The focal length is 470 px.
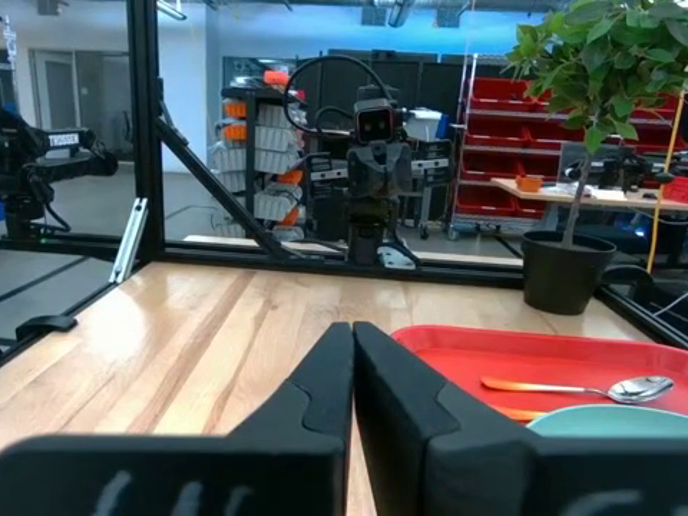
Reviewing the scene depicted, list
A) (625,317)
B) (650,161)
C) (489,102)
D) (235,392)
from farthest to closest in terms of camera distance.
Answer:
1. (489,102)
2. (650,161)
3. (625,317)
4. (235,392)

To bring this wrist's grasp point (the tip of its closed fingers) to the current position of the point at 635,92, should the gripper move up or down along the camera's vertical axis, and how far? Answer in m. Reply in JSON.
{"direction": "up", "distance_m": 0.206}

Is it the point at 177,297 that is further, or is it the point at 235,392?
the point at 177,297

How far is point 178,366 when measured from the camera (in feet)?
1.448

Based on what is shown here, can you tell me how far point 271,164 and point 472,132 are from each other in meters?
2.449

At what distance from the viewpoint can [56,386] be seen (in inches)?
15.38

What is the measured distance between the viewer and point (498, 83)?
4.430m

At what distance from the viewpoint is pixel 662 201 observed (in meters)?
2.447

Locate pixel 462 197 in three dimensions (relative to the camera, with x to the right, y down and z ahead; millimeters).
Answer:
(1183, -615, 4783)

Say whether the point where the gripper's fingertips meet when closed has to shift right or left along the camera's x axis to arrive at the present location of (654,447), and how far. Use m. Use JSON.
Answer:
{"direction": "right", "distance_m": 0.022}

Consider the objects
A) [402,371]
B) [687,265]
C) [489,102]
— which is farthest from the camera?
[489,102]

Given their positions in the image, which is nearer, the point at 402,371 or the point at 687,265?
the point at 402,371

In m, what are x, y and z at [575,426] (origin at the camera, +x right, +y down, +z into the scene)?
(0.173, 0.127, 0.359)

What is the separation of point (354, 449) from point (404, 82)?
463.4 cm

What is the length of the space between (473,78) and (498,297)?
4.234m

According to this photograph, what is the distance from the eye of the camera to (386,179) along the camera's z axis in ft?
1.776

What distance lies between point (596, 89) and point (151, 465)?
2.135 feet

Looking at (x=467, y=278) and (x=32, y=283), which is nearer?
(x=467, y=278)

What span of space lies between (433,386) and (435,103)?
4820 millimetres

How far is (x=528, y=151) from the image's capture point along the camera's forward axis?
4389 mm

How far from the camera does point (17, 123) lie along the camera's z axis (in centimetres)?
69.3

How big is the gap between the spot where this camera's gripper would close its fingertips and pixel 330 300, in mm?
534

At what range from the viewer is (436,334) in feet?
1.711

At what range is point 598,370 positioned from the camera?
1.662 feet

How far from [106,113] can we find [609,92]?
16.966 ft

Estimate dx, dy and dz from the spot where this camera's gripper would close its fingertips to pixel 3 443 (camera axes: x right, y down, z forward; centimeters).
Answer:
(-25.3, 11.8, 20.6)

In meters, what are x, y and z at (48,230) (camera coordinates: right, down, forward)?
(-0.527, -0.050, 0.774)
